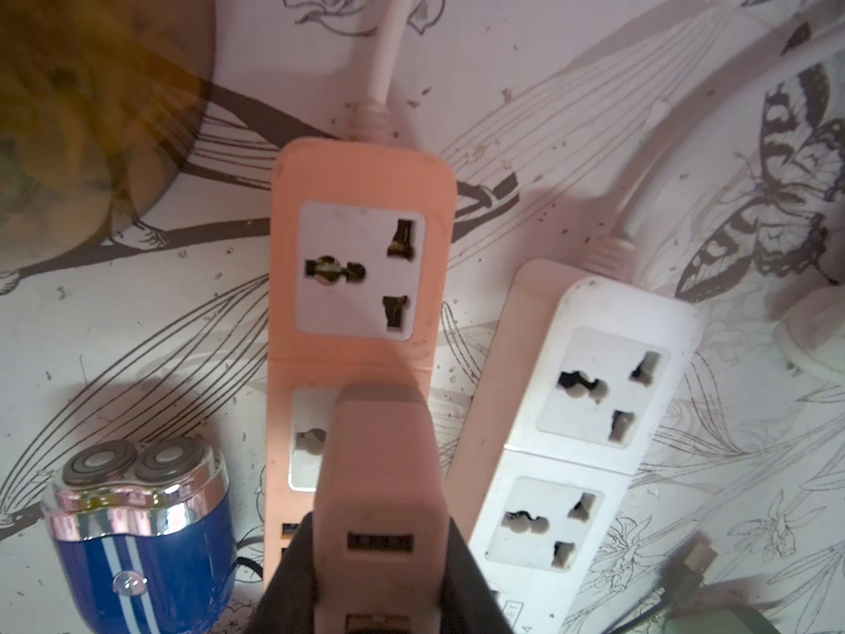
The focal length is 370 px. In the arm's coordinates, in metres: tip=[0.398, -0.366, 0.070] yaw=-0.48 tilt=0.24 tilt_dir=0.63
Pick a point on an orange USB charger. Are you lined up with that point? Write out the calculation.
Orange USB charger: at (377, 459)
Spot straight below the gripper: (379, 535)
Gap right in the picture ≈ -0.001 m
Gap up in the picture ≈ 0.028 m
Picture right, in the arm's axes = (cos(yaw), sin(yaw)) = (cos(-0.48), sin(-0.48)) = (0.887, -0.462)
Picture up, in the arm's axes = (-sin(yaw), cos(yaw)) = (0.462, 0.887)
Move = gap right * picture right + gap up * picture up = -0.001 * (0.887, -0.462) + 0.028 * (0.462, 0.887) = (0.012, 0.025) m
New position = tip + move = (0.398, -0.366) + (0.012, 0.025) = (0.410, -0.341) m
Length of the move = sqrt(0.012^2 + 0.025^2) = 0.028 m
Lined up (within 0.02 m)? 0.028 >= 0.02, so no
